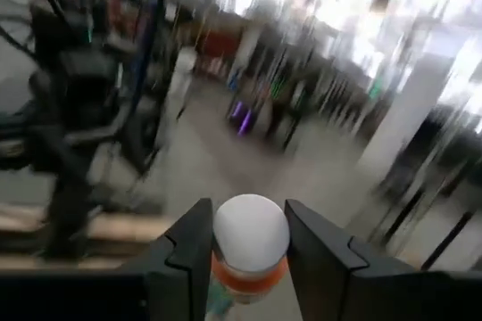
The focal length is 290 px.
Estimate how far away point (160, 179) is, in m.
3.069
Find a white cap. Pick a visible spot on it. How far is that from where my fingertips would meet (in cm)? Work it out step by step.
Where the fingertips would meet: at (249, 212), depth ≈ 10.9 cm
White cap: at (250, 219), depth ≈ 9.5 cm
Forward = object depth - fingertip depth = 9.5 - 10.9 = -1.4 cm
Right of the fingertips ≈ -0.1 cm
Down from the fingertips ≈ 0.0 cm
Distance = √(forward² + right² + down²) = √((-1.4)² + (-0.1)² + 0.0²) = 1.4 cm
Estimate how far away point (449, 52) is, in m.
3.839
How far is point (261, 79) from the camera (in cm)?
465.8
